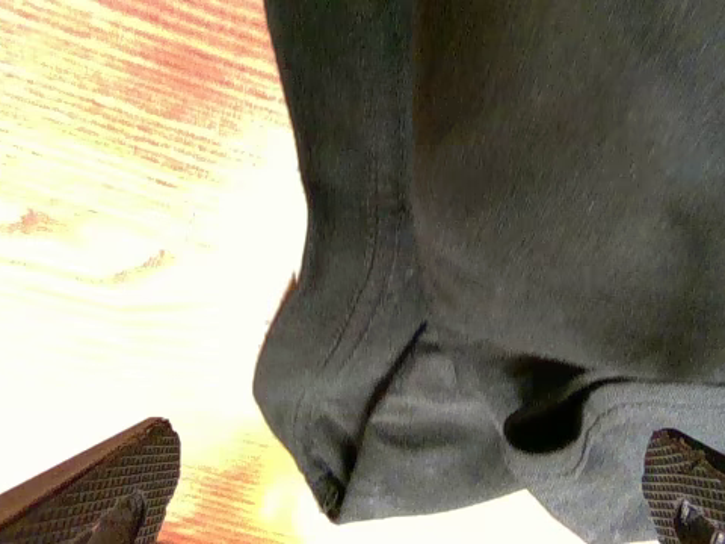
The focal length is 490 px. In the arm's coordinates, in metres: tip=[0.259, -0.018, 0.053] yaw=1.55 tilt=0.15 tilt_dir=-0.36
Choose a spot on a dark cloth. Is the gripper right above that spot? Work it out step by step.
Dark cloth: at (598, 168)
Going straight down, the gripper lands at: (422, 279)
Error right in the picture: about 0.042 m
Error up in the picture: about 0.036 m
Picture right, in the arm's axes = (cos(yaw), sin(yaw)) = (cos(1.55), sin(1.55)) = (0.021, 1.000)
Picture up, in the arm's axes = (-sin(yaw), cos(yaw)) = (-1.000, 0.021)
Move = error right * picture right + error up * picture up = 0.042 * (0.021, 1.000) + 0.036 * (-1.000, 0.021) = (-0.035, 0.043) m
Goal = tip + move = (0.259, -0.018) + (-0.035, 0.043) = (0.224, 0.025) m
Distance to move = sqrt((-0.035)^2 + 0.043^2) = 0.055 m
Lined up (within 0.02 m)? 0.055 >= 0.02, so no
